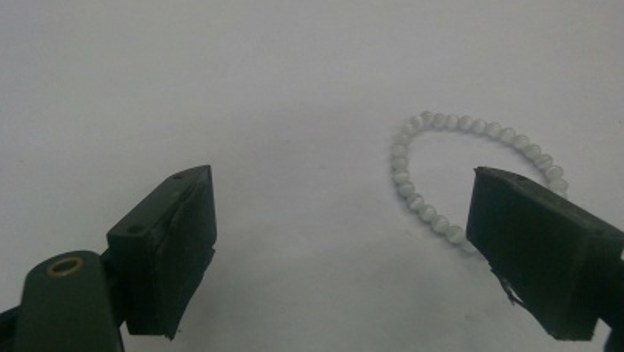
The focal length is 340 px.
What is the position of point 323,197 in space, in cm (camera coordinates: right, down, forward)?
(0.4, 0.8, 12.4)

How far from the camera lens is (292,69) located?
16.2cm

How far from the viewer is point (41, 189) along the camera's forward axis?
11.9 centimetres

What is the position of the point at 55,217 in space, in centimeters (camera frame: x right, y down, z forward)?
(-8.8, 1.4, 11.4)

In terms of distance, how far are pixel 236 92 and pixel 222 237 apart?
0.070m

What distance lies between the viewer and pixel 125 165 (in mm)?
127

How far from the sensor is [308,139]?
0.454ft

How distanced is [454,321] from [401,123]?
80mm

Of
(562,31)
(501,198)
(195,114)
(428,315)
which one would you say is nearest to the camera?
(501,198)

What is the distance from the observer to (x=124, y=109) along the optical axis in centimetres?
14.2

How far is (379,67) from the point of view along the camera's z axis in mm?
166

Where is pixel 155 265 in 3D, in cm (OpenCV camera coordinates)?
(-2.9, 1.7, 6.2)

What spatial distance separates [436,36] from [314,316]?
158mm

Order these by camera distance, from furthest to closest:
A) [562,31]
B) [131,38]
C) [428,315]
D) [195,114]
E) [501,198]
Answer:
[562,31], [131,38], [195,114], [428,315], [501,198]

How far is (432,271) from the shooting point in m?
0.110

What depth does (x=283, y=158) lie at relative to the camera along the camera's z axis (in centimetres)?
13.3

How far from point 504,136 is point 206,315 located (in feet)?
0.443

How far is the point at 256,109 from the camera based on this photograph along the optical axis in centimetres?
14.7

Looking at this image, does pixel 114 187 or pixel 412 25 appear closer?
pixel 114 187

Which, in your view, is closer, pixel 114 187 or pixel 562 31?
pixel 114 187

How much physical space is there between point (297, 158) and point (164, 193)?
0.064 meters

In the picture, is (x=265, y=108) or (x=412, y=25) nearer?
(x=265, y=108)

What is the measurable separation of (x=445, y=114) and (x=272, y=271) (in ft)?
0.335
